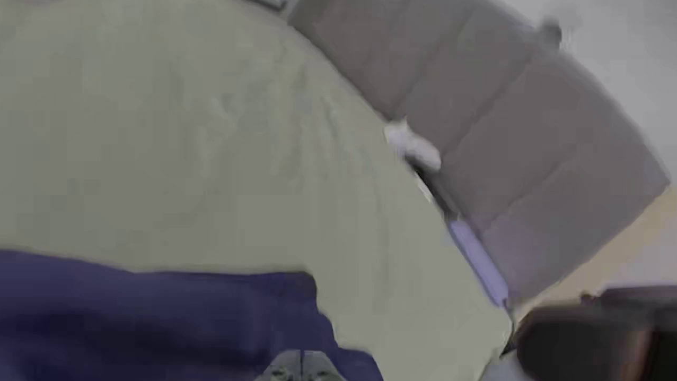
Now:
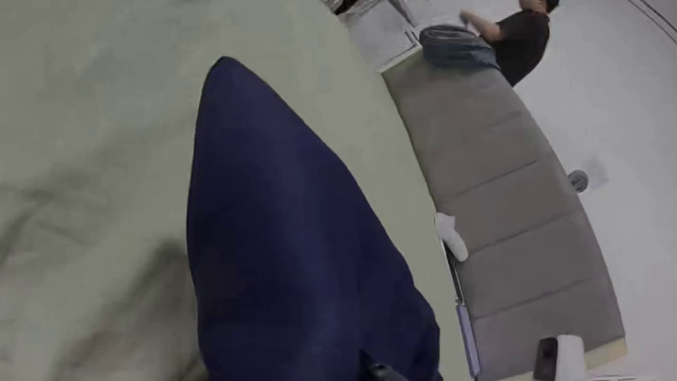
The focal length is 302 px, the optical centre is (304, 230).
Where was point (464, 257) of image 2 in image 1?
[437, 164]
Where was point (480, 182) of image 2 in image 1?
[421, 71]
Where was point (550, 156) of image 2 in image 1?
[486, 4]
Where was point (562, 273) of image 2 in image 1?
[562, 131]
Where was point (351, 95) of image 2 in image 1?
[205, 53]
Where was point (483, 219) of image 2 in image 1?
[442, 109]
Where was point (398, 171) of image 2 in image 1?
[302, 101]
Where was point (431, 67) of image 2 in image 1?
out of view
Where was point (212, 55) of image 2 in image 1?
out of view
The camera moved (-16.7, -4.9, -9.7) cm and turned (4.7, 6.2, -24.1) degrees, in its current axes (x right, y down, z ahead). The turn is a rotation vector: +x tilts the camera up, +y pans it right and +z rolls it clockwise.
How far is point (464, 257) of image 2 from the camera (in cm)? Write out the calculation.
Same point in image 1: (437, 164)
Lens distortion: too large to triangulate
Depth: about 66.7 cm
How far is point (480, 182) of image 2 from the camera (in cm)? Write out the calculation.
Same point in image 1: (421, 71)
Lens distortion: too large to triangulate
Depth: about 70.1 cm
